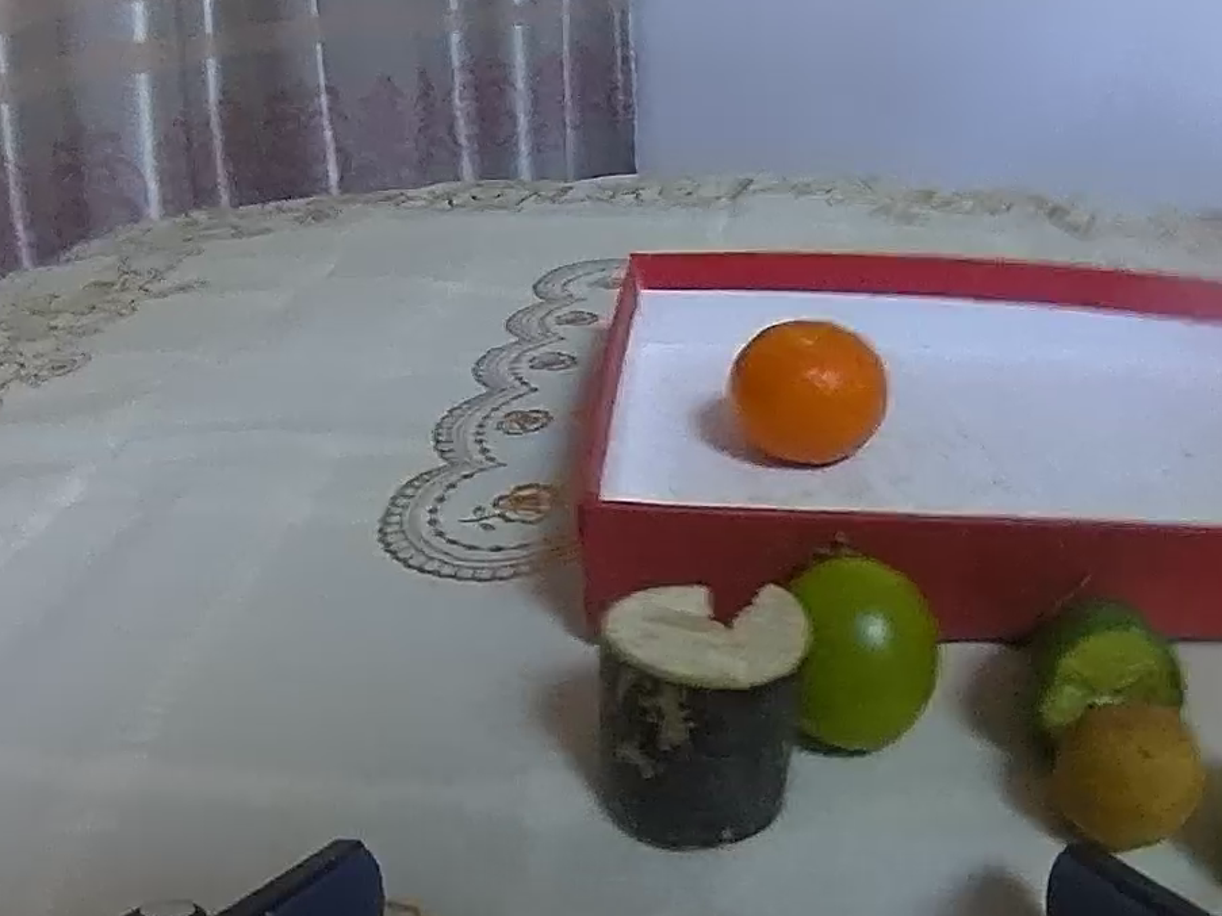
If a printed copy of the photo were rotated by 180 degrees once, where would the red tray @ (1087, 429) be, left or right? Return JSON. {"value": "left"}
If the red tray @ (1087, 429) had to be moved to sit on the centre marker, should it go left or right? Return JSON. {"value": "left"}
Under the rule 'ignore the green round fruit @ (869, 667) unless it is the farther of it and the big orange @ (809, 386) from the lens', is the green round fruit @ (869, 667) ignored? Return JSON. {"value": "yes"}
